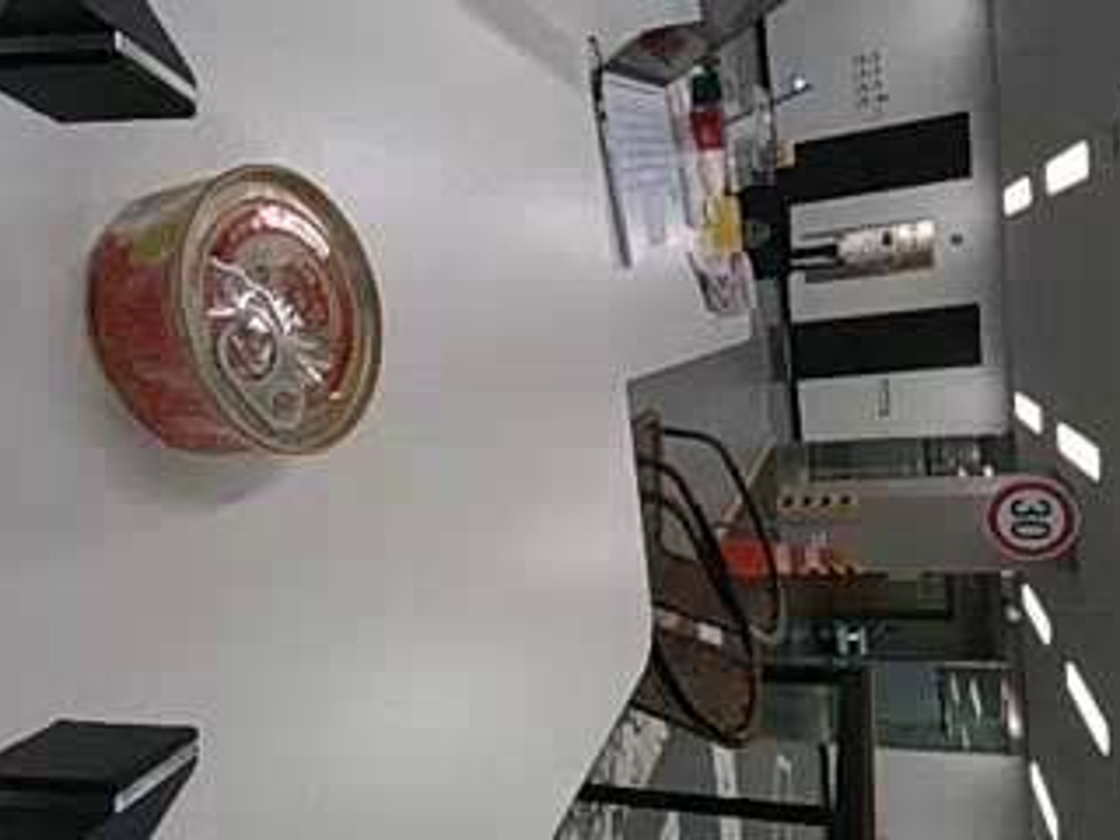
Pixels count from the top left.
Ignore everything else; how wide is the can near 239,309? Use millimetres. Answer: I'd put it at 79 mm.
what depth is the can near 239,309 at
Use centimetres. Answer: About 18.7 cm.
